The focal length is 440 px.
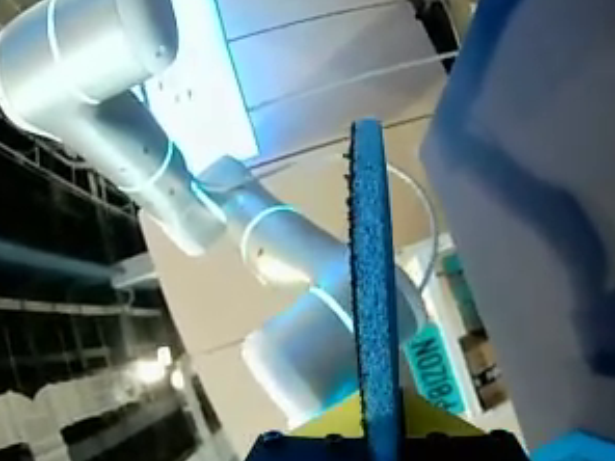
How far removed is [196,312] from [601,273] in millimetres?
1999

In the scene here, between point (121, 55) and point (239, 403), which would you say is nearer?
point (121, 55)

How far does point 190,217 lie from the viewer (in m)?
0.611

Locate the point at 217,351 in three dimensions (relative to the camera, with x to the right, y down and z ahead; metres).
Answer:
(-0.483, 0.622, 2.193)

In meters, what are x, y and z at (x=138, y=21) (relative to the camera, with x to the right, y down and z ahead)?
(-0.148, -0.169, 0.318)

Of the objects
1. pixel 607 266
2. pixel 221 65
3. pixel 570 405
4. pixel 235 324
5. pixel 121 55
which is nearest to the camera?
pixel 121 55

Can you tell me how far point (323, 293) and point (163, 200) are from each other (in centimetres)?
27.9

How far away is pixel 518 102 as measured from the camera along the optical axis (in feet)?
1.640

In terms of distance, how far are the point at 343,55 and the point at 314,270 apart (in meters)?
2.129

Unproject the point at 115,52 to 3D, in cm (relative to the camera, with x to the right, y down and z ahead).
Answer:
(-16.9, -14.6, 32.7)

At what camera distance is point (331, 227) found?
2176mm

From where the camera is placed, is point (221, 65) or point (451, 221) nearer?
point (451, 221)

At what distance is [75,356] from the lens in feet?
17.616

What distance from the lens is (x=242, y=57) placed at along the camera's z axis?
2.303 m

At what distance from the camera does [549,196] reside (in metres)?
0.496

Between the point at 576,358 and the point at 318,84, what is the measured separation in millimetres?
2046

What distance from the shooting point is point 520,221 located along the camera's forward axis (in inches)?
23.54

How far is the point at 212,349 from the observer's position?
7.176 ft

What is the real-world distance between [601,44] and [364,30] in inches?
89.12

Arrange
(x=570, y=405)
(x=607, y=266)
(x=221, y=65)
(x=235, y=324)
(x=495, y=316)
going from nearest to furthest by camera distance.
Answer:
1. (x=607, y=266)
2. (x=570, y=405)
3. (x=495, y=316)
4. (x=221, y=65)
5. (x=235, y=324)

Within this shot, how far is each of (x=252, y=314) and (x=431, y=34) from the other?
187.3 centimetres

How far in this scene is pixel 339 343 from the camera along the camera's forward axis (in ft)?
1.268

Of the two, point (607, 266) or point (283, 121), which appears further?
point (283, 121)
